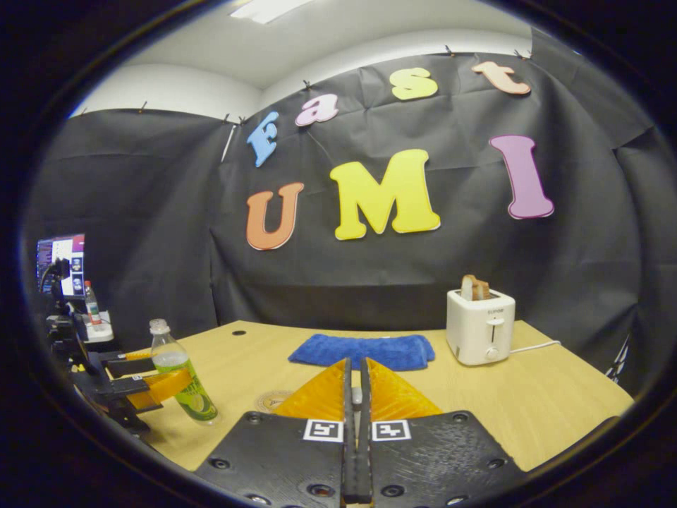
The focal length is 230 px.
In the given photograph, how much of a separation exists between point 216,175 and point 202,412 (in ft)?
4.238

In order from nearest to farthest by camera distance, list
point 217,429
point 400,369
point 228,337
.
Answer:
point 217,429 → point 400,369 → point 228,337

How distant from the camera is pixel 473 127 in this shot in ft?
1.773

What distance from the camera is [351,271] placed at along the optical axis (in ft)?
2.368

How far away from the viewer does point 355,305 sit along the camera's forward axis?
71.9cm

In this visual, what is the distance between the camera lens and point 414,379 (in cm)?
36.7

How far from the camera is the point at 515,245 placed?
0.482m

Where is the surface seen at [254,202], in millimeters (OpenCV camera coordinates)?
(-376, -272, 984)

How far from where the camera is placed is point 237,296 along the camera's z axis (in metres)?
1.003

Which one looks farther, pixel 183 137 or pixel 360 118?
pixel 183 137

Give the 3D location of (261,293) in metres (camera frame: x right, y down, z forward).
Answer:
(-0.318, 0.179, 0.913)

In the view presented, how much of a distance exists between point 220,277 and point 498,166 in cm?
122.7

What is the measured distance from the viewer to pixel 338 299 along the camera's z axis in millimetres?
745

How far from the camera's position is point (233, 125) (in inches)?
47.06

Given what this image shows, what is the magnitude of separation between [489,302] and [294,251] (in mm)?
662

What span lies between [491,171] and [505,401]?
61.7 centimetres

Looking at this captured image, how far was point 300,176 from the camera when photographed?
2.894 ft

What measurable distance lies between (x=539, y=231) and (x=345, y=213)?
59.5 centimetres

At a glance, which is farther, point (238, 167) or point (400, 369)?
point (238, 167)

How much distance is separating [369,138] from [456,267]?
57.2 cm

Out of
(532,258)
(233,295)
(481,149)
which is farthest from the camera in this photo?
(233,295)

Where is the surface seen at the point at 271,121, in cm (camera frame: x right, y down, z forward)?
(-36.5, -81.8, 103.3)

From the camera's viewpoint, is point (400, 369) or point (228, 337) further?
point (228, 337)
